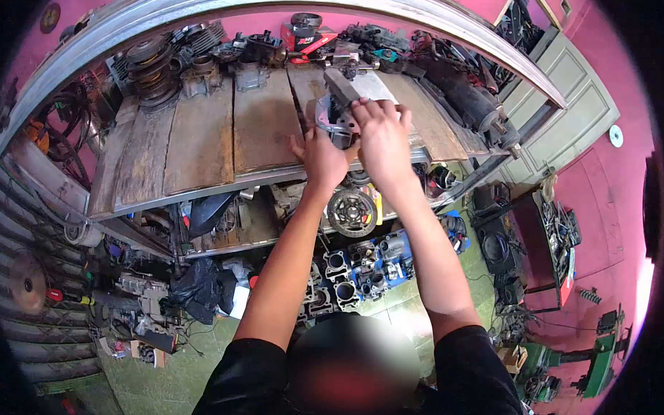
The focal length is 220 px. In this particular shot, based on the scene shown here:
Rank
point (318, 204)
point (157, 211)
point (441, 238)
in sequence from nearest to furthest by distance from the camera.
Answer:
point (441, 238) → point (318, 204) → point (157, 211)

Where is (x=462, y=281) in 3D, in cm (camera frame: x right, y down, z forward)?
(20.9, 11.7, 29.6)

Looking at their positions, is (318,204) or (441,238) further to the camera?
(318,204)

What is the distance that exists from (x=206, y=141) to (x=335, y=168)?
0.318m

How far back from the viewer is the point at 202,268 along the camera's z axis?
103.0cm

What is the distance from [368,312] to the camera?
1411 millimetres

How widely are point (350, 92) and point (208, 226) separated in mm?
715

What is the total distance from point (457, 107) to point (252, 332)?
902mm

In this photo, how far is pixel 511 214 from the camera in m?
1.512

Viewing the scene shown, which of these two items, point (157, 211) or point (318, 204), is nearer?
point (318, 204)

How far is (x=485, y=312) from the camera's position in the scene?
1517 mm

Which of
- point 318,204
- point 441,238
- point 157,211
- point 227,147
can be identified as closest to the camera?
point 441,238

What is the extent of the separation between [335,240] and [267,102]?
3.268ft

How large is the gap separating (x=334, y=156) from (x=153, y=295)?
122.2cm

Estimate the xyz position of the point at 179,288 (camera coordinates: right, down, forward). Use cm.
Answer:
(-81.4, 43.8, 92.7)

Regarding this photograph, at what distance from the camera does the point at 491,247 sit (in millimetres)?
1635

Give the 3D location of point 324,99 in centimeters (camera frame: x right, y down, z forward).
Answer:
(-1.4, -23.0, 43.4)

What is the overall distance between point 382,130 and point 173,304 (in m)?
1.339

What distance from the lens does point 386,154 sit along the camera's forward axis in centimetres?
30.3

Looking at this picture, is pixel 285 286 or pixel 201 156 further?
pixel 201 156

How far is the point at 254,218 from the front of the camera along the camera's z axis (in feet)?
3.140

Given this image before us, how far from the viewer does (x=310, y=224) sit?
379 millimetres

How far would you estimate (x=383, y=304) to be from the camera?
4.723 feet
